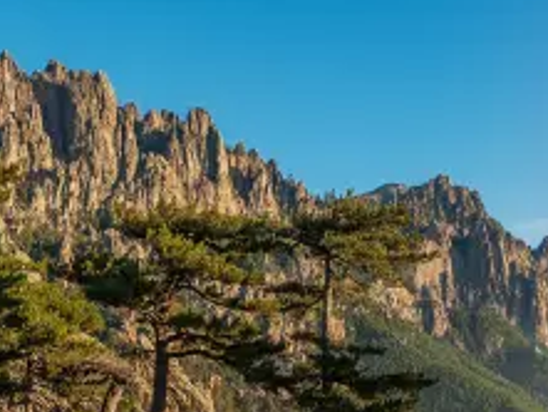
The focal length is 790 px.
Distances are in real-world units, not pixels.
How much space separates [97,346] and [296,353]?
28.3ft

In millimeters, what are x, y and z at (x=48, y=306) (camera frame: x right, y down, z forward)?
(-9467, 4237, 32678)

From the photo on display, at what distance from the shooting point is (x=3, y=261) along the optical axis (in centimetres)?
3520

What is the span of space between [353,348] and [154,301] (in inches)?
334

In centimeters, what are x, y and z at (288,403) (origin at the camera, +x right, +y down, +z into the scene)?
(62, 877, 3472)

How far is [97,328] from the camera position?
34.4 metres

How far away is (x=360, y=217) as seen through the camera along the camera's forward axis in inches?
1313

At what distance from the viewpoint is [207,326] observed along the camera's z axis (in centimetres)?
3225

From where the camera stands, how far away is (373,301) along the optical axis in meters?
34.6

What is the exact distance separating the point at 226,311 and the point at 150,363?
5551mm

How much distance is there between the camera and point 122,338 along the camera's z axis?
3581 centimetres

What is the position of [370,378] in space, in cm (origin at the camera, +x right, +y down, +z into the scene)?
(407, 738, 3357)

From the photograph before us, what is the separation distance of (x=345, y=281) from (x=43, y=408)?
15052 mm

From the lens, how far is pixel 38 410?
36.5m

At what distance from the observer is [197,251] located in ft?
101

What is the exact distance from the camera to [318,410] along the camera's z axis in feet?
109
